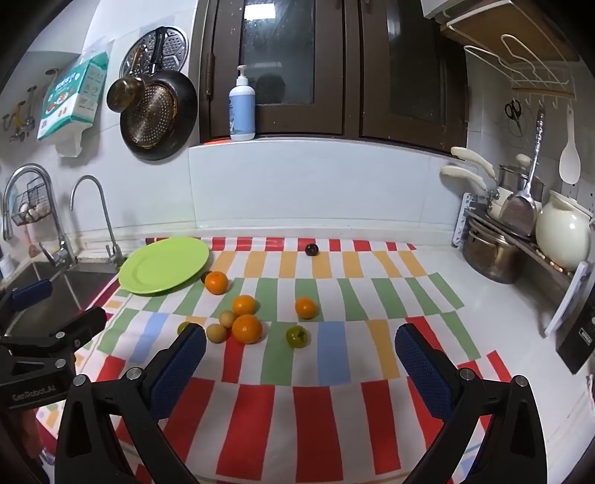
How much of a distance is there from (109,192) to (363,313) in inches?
27.99

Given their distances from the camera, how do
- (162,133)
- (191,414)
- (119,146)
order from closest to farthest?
(191,414)
(162,133)
(119,146)

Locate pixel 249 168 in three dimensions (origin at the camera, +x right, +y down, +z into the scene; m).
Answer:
(-0.116, -0.196, 0.479)

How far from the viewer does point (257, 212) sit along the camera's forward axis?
20.89 inches

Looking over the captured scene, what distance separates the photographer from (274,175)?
0.49 m

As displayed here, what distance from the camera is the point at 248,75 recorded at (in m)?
0.43

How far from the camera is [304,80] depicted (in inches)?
17.59

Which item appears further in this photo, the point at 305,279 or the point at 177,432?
the point at 305,279

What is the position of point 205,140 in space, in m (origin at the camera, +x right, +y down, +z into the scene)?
(-0.243, -0.295, 0.493)

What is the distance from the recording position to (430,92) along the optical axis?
443 mm

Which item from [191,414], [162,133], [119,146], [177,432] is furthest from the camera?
[119,146]

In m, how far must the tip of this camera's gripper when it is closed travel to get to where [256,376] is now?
0.17

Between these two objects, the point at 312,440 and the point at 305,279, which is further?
the point at 305,279

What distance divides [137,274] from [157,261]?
0.06m

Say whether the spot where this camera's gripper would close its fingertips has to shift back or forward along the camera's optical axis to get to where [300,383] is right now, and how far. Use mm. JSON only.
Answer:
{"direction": "forward", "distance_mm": 108}

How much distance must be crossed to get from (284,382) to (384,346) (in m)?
0.14

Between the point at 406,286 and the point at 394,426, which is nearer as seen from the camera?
the point at 394,426

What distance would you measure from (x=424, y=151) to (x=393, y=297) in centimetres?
42.2

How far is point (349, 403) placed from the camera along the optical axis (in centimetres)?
21.1

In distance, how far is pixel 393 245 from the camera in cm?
54.5

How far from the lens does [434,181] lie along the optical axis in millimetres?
501

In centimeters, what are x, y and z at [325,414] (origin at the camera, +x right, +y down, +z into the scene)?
(2.6, 16.7, 20.0)

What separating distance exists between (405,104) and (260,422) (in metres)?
0.72

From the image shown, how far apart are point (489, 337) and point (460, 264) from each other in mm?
257

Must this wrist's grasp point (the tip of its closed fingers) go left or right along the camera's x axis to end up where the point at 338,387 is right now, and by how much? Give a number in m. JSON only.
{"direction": "right", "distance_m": 0.042}

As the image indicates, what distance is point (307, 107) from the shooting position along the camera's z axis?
1.552 ft

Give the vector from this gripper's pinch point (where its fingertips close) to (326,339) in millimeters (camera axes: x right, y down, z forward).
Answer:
(34, 77, 170)
